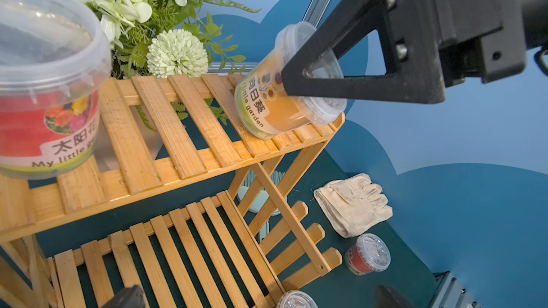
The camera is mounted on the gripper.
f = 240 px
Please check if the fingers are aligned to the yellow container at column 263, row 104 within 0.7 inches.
no

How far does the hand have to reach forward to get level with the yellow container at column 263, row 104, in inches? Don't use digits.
four inches

